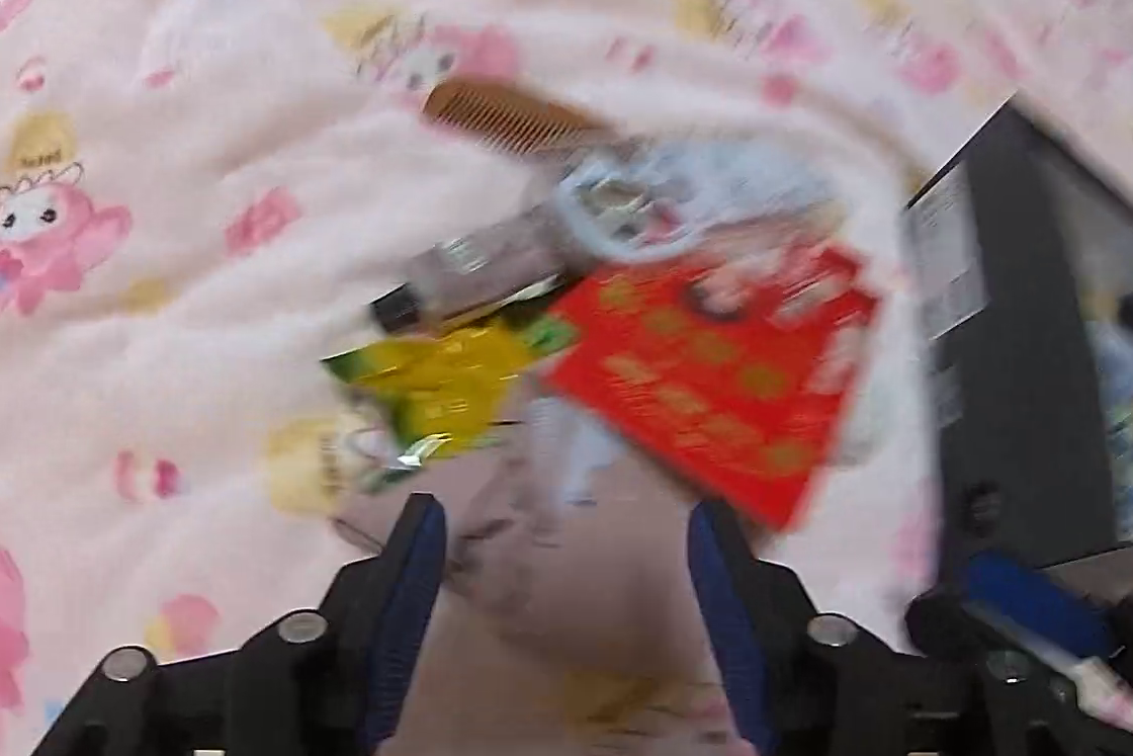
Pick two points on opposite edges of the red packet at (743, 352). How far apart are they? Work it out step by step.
Real span ≈ 9.7 cm
Opposite edges: (598, 272), (845, 409)
Span in pixels = √((845 - 598)² + (409 - 272)²) = 282 px
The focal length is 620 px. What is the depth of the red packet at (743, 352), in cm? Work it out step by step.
Depth = focal length · real span / span in pixels = 620 · 9.7 / 282 = 21.3 cm
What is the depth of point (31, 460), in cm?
15.7
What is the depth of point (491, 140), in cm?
25.2
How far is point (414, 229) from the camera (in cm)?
22.6
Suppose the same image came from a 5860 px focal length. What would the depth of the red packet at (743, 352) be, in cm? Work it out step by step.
Depth = focal length · real span / span in pixels = 5860 · 9.7 / 282 = 201.6 cm
